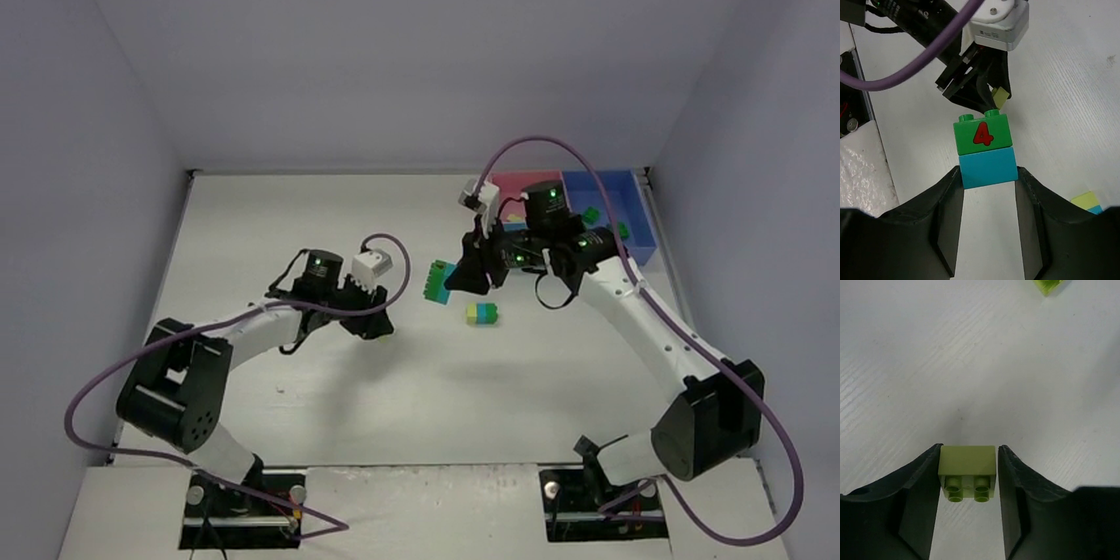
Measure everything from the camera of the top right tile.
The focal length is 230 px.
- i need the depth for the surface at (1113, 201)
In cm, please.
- About 31.5 centimeters
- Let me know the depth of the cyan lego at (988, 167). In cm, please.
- About 13.1 centimeters
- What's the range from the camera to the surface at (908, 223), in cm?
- About 5.3 centimeters
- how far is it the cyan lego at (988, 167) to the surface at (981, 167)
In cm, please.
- About 0.4 centimeters
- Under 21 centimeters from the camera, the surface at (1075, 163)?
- No
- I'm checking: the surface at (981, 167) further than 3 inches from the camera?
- Yes
